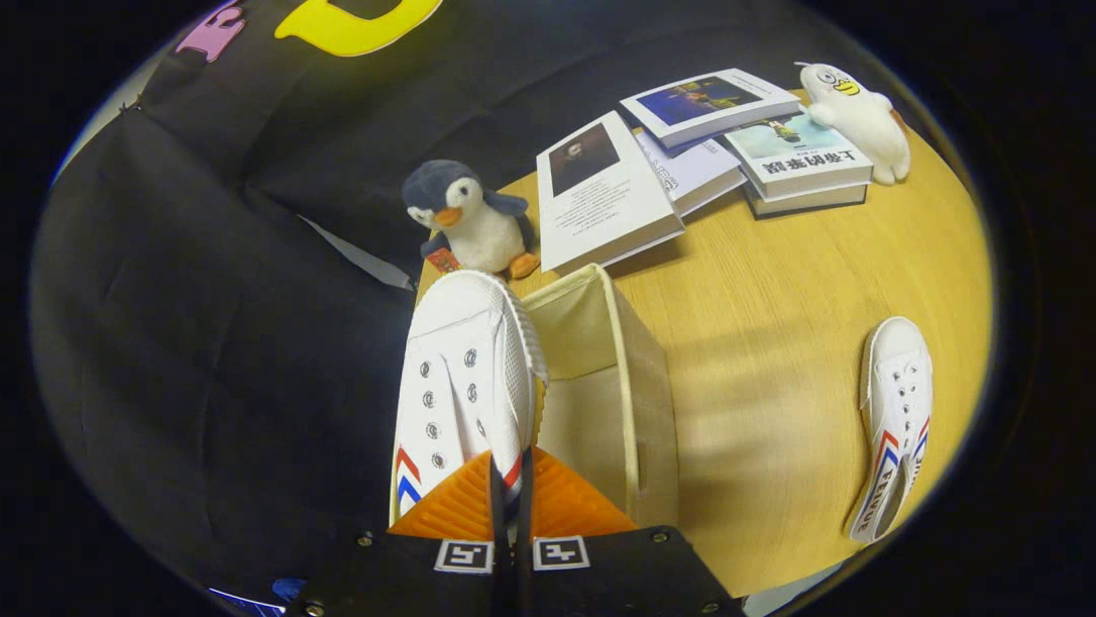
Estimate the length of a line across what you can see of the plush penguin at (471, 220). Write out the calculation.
True span ≈ 13.2 cm
Edge pixels: (431, 230), (527, 208)
Apparent span = √((527 - 431)² + (230 - 208)²) = 98 px
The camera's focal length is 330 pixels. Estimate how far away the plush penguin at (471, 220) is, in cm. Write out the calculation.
Distance = focal length · true span / apparent span = 330 · 13.2 / 98 = 44.4 cm
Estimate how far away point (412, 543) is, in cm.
6.6
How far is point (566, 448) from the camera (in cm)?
33.4
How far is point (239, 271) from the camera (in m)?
0.630
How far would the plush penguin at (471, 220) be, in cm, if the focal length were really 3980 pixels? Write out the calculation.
Distance = focal length · true span / apparent span = 3980 · 13.2 / 98 = 536.1 cm
